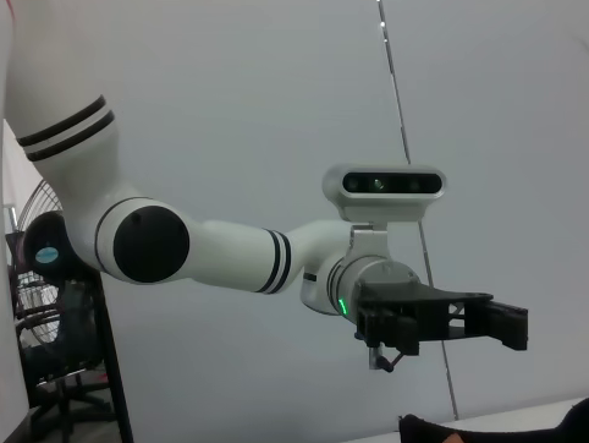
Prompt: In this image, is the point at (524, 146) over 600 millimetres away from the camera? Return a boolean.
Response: true

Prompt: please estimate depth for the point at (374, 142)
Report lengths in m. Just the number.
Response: 0.907

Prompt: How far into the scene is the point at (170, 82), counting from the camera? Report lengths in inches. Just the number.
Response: 35.9

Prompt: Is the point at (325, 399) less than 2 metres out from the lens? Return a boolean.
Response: true

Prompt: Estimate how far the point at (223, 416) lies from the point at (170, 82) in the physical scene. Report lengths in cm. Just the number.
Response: 42.5

